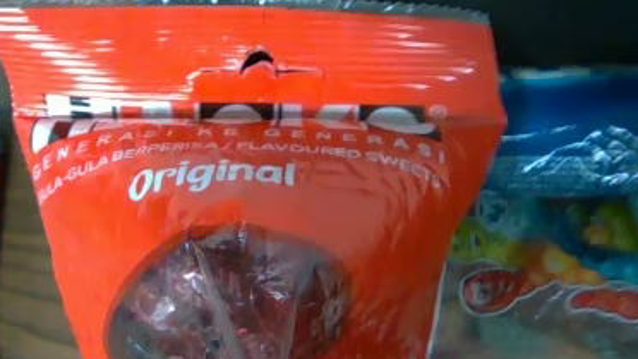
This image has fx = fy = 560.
[INFO] closer one (the spot at pixel x=494, y=170, the spot at pixel x=326, y=268): the spot at pixel x=326, y=268
[INFO] distance camera to the spot at pixel x=513, y=191: 173 mm
[INFO] the spot at pixel x=484, y=323 depth: 180 mm
